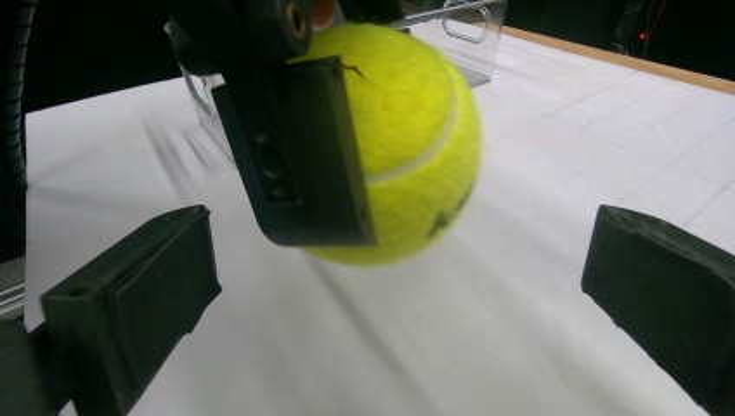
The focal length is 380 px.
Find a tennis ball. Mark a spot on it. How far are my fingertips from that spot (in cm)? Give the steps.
Where the fingertips would meet: at (396, 229), depth: about 11.2 cm
Tennis ball: at (409, 96), depth: about 8.3 cm
Ahead = object depth - fingertip depth = 8.3 - 11.2 = -2.9 cm
Right of the fingertips: about 0.1 cm
Down from the fingertips: about -3.1 cm
Straight-line distance = sqrt(ahead^2 + right^2 + down^2) = sqrt((-2.9)^2 + 0.1^2 + (-3.1)^2) = 4.2 cm
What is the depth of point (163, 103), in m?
0.33
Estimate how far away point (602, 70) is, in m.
0.37
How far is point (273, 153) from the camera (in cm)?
6.9
